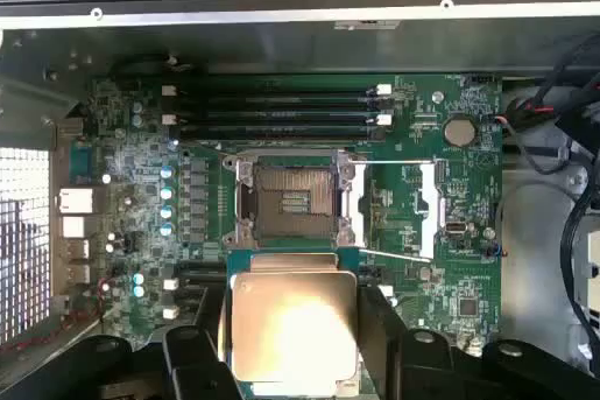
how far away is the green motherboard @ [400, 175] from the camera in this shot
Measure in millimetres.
approximately 320mm

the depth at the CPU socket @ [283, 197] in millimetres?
approximately 320mm

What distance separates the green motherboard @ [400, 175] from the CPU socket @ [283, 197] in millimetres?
approximately 83mm

